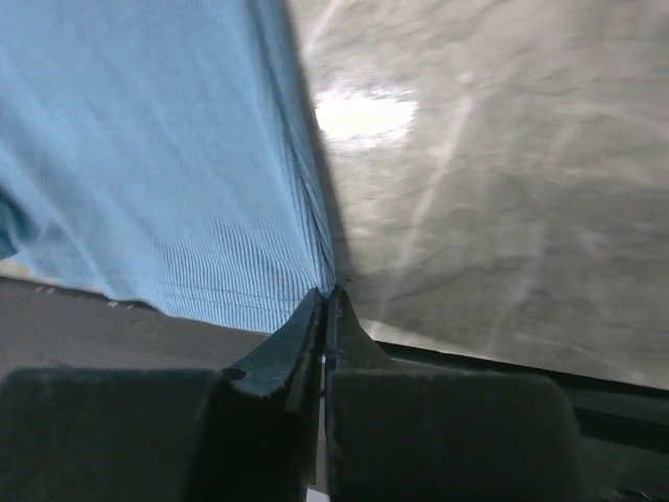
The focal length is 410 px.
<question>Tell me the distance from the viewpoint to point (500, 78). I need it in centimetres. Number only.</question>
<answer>9.5</answer>
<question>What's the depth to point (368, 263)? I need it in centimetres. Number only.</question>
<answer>13.8</answer>
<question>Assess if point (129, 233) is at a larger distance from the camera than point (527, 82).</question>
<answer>Yes.</answer>
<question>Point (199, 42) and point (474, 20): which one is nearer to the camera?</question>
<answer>point (474, 20)</answer>
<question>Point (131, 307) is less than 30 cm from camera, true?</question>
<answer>Yes.</answer>
